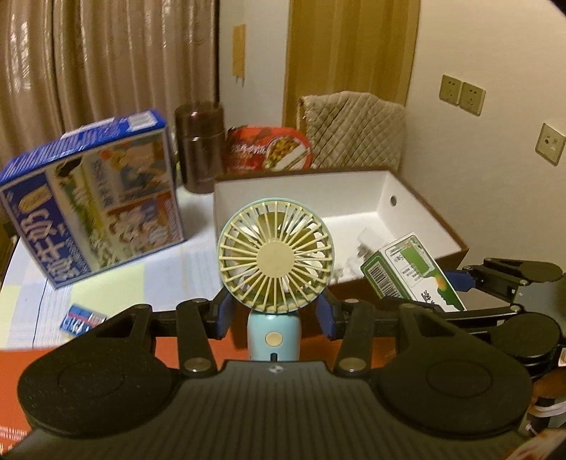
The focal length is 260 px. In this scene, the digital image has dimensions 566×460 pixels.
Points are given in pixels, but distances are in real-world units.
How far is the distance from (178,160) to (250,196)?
23.6 cm

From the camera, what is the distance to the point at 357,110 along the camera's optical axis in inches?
27.70

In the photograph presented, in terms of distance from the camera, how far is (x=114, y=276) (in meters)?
0.387

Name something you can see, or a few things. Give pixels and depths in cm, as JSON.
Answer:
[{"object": "fan", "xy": [275, 264], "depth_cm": 12.7}, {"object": "carton", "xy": [92, 198], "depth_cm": 31.2}, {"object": "flask", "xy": [202, 149], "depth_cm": 53.0}, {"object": "open box", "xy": [417, 198], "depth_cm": 41.4}]

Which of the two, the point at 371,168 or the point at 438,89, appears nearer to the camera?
the point at 371,168

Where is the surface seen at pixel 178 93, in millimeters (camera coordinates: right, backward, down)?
(-520, -1214, -703)

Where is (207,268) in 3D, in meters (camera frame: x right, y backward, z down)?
(-0.113, -0.422, 0.071)

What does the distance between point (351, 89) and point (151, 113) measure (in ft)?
1.969

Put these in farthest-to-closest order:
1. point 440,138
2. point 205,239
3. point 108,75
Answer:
point 108,75
point 440,138
point 205,239

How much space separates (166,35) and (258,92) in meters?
0.708

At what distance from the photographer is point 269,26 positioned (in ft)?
2.024

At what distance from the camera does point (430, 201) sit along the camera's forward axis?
2.816 feet

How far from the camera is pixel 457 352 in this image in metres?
0.054

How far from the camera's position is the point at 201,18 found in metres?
1.017

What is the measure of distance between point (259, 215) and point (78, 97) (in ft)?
4.725

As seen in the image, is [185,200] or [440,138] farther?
[440,138]

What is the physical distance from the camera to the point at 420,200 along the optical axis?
1.344 feet

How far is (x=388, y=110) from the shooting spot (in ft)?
2.422
